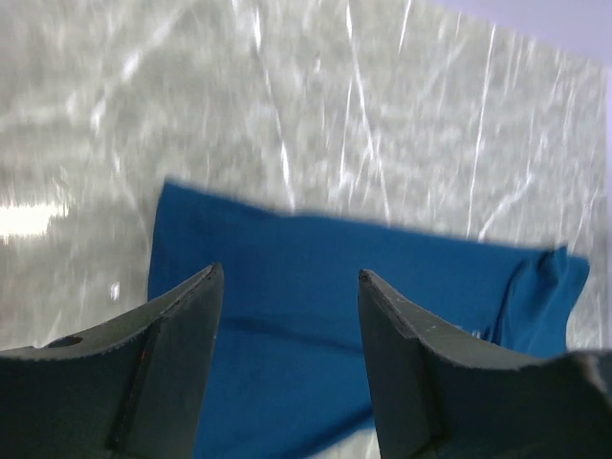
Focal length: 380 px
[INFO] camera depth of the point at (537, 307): 51.1 centimeters.
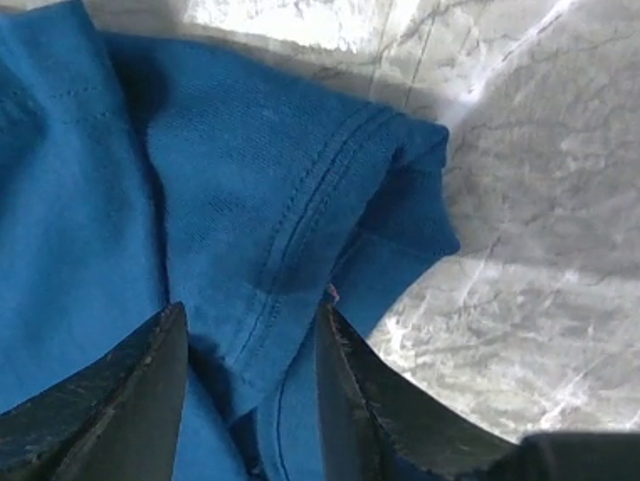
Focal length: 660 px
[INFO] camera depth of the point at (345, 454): 9.1 centimeters.
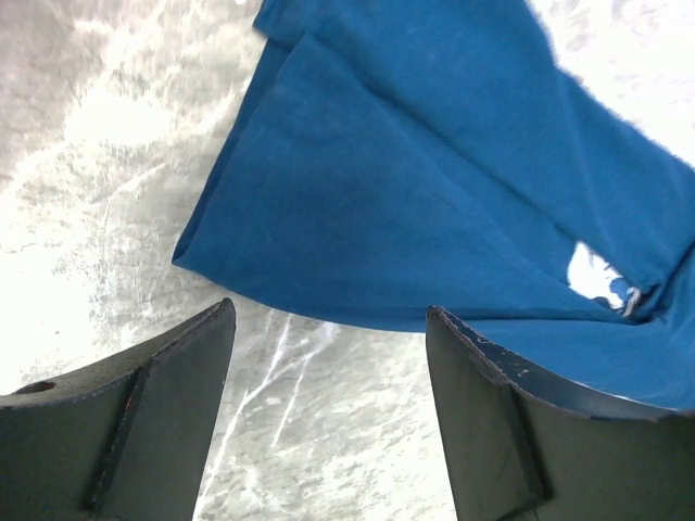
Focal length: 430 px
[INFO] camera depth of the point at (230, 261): 21.9 centimeters.
